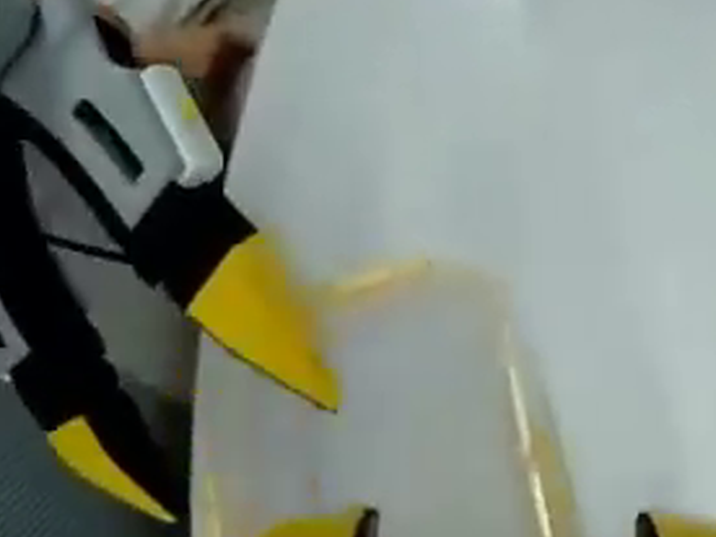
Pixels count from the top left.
[INFO] the spot at pixel <696, 289> distance to camera: 0.200 metres
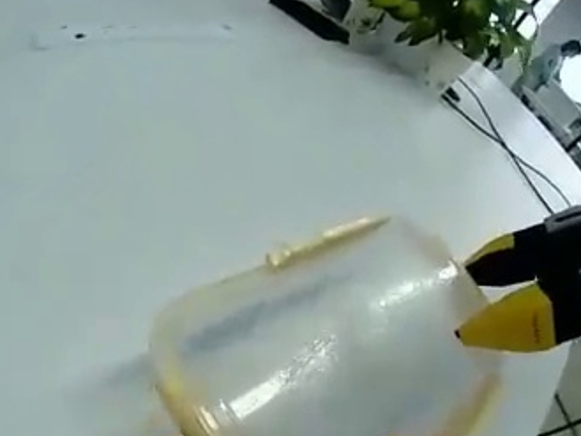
[INFO] the spot at pixel <357, 48> distance to camera: 0.657 metres
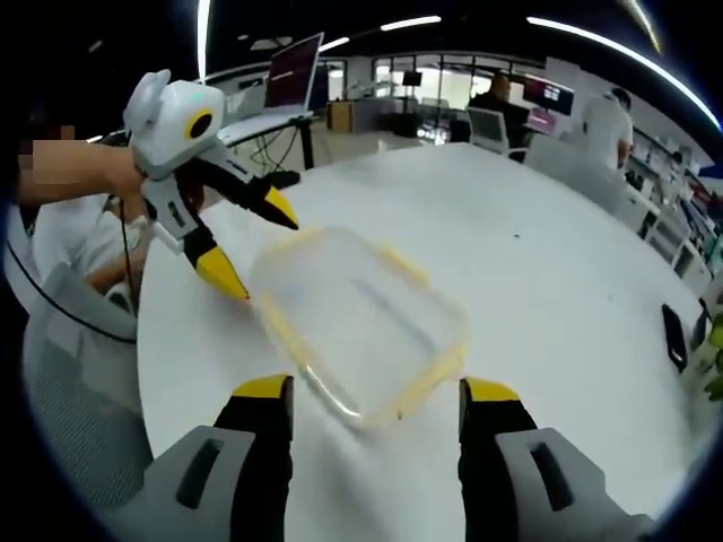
[INFO] the spot at pixel <209, 235> distance to camera: 0.156 metres
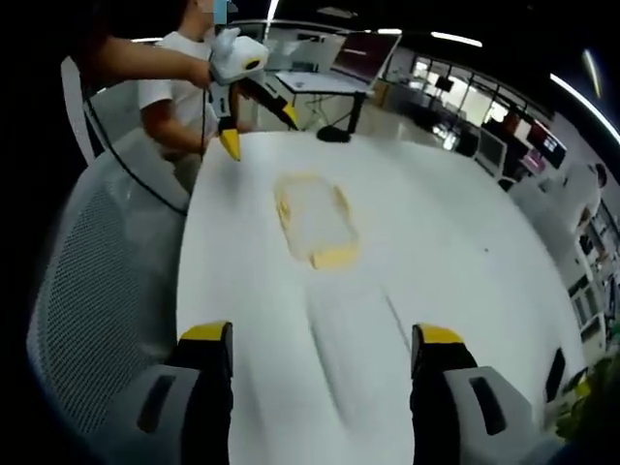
[INFO] the spot at pixel <234, 201> distance to camera: 0.327 metres
